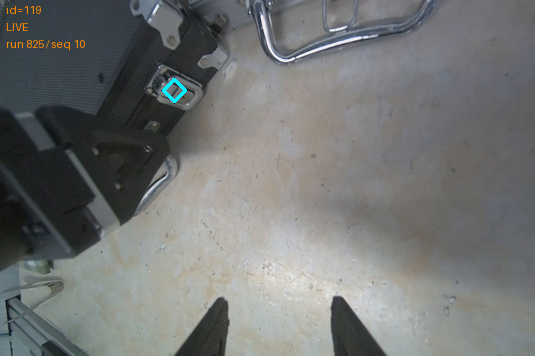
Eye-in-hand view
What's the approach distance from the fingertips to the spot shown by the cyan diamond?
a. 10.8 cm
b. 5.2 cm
a
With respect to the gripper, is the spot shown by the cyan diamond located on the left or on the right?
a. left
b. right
a
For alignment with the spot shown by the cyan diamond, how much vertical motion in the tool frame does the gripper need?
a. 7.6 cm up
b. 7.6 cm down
a
